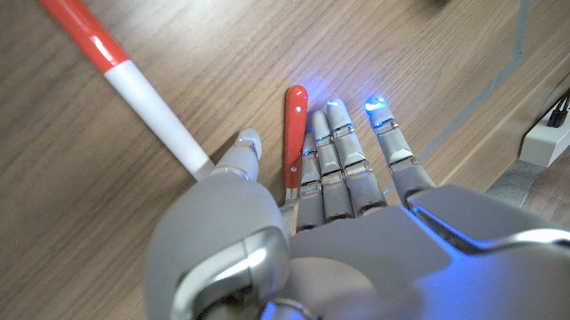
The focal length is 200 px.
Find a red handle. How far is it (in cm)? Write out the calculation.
Pixel: (296, 103)
Endpoints: (291, 188), (297, 85)
Apparent span = √((297 - 291)² + (188 - 85)²) = 103 px
Actual span ≈ 8.2 cm
Distance = focal length · actual span / apparent span = 200 · 8.2 / 103 = 15.9 cm
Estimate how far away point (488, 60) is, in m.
0.24
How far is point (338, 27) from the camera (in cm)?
15.3
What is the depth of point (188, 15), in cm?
11.6
